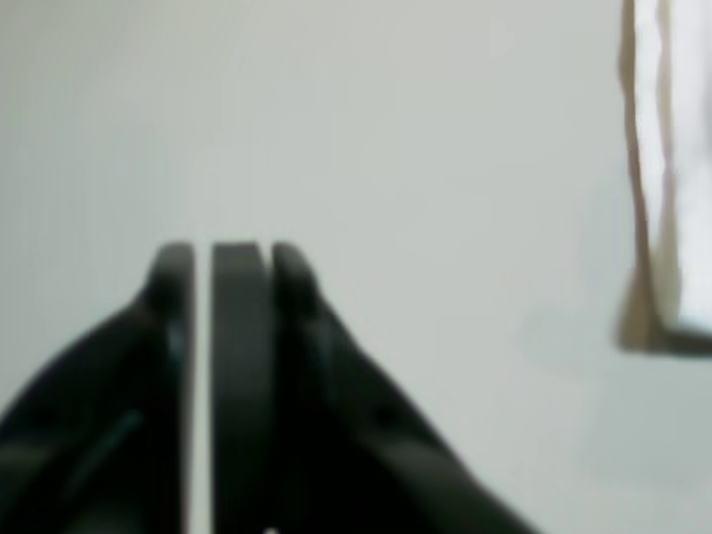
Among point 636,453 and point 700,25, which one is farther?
point 700,25

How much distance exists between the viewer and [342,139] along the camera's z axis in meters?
0.27

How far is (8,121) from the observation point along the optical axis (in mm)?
299

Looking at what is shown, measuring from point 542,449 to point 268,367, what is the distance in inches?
5.03

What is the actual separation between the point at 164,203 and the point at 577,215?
5.07 inches

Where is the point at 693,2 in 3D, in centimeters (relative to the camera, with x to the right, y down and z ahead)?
(10.8, -8.6, 29.3)

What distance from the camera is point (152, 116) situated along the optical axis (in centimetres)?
29.1

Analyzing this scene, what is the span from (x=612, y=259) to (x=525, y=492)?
73 millimetres

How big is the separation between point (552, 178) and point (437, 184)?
0.110 feet

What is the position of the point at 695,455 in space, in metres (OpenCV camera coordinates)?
(0.079, 0.046, 0.203)

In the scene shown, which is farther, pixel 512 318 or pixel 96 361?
pixel 512 318

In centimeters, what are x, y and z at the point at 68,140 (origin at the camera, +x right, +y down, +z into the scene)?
(-10.7, -4.7, 28.9)

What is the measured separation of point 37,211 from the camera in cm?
27.0

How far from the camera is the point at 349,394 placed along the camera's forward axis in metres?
0.09

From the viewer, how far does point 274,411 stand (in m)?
0.10

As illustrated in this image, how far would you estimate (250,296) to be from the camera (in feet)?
0.34

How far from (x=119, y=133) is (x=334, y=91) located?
7.9 centimetres

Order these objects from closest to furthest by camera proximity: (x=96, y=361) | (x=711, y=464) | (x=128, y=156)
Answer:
1. (x=96, y=361)
2. (x=711, y=464)
3. (x=128, y=156)

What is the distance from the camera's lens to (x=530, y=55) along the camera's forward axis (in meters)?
0.29

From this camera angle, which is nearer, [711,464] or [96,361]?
[96,361]

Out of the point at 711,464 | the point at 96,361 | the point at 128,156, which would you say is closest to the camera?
the point at 96,361

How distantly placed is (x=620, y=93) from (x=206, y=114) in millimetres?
136

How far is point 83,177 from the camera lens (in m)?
0.28
